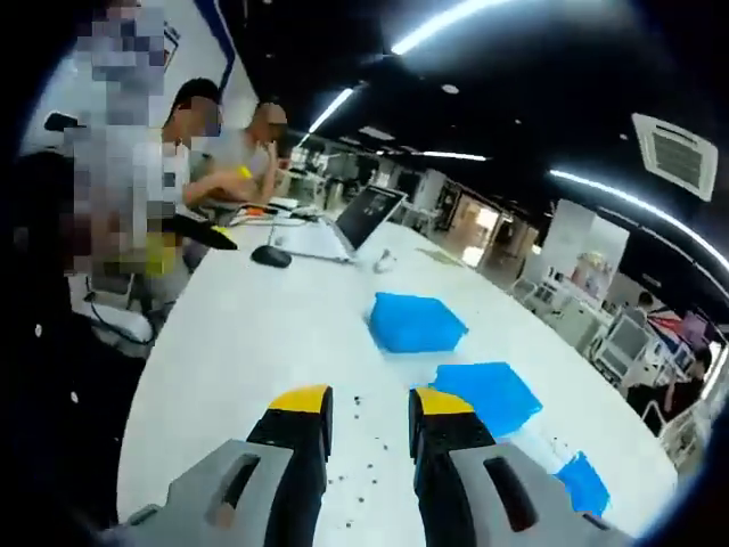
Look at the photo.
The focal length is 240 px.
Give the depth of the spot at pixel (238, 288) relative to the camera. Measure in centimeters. 40.3 centimeters
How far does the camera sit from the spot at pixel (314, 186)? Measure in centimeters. 479.6 centimeters
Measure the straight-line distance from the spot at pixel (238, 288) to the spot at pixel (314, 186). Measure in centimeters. 488.5 centimeters
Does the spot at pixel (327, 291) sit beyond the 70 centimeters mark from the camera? no
